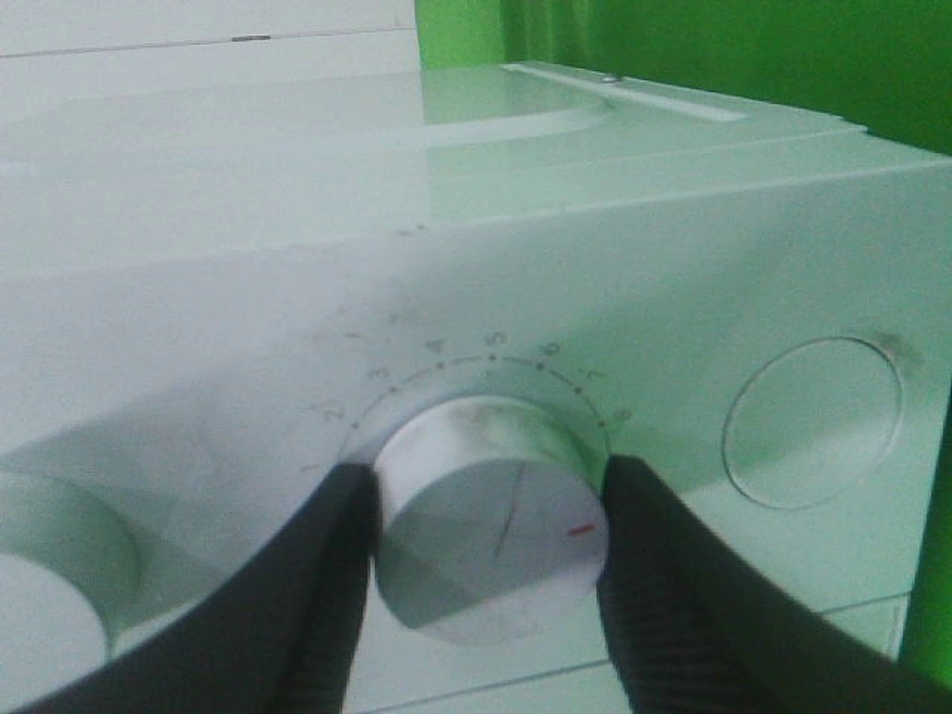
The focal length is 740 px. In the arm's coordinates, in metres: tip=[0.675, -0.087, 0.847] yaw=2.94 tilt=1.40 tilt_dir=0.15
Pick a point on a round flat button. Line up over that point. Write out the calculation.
Round flat button: at (811, 421)
Where the gripper would land: (477, 522)
Offset right in the image ~ -0.008 m (measured parallel to the ground, though from here the point appears right of the landing spot)
Offset up in the image ~ 0.003 m
Image right, in the arm's axes = (cos(yaw), sin(yaw)) = (cos(2.94), sin(2.94)) = (-0.980, 0.200)
Image up, in the arm's axes = (-sin(yaw), cos(yaw)) = (-0.200, -0.980)
Move = offset right * image right + offset up * image up = -0.008 * (-0.980, 0.200) + 0.003 * (-0.200, -0.980) = (0.007, -0.005) m
Target = tip + move = (0.675, -0.087) + (0.007, -0.005) = (0.682, -0.092) m
Length of the move = sqrt(0.007**2 + (-0.005)**2) = 0.009 m
Lined up before the move (within 0.02 m)? 0.009 < 0.02, so yes
